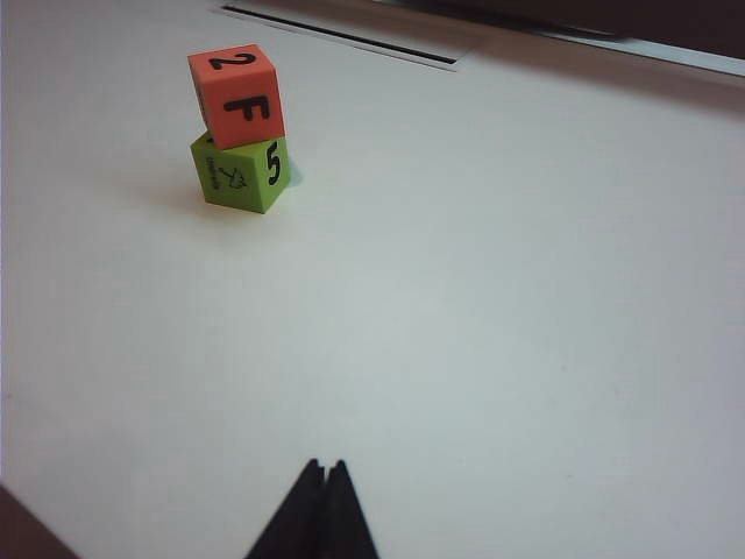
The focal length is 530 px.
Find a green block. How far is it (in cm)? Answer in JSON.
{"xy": [245, 177], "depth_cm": 39.2}
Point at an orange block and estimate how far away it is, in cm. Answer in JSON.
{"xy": [236, 86], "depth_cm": 36.0}
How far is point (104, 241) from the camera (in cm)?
38.6
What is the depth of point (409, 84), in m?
0.584
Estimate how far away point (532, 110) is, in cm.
54.0
